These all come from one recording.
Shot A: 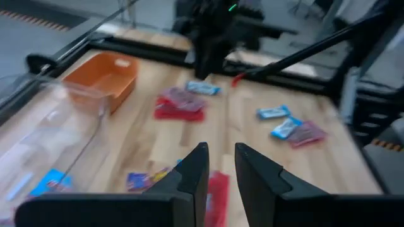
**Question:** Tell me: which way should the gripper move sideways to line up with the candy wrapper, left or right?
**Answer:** right

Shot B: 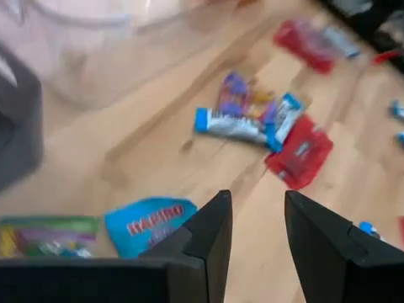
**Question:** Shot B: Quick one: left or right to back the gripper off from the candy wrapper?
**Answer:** right

